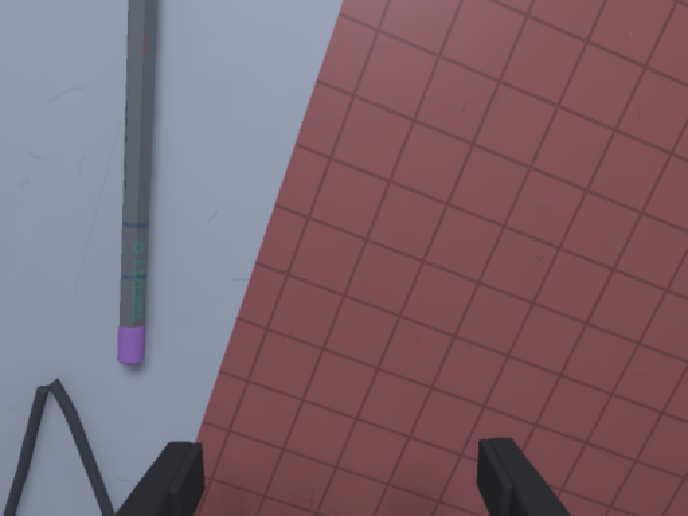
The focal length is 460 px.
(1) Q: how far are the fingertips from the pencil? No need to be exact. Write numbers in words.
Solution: Eleven centimetres.
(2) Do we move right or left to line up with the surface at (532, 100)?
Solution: Right.
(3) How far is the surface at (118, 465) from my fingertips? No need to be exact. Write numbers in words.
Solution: Twelve centimetres.
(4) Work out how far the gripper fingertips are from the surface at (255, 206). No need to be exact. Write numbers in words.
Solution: Nine centimetres.
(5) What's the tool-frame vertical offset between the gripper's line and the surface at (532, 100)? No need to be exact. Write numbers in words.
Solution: Nine centimetres up.
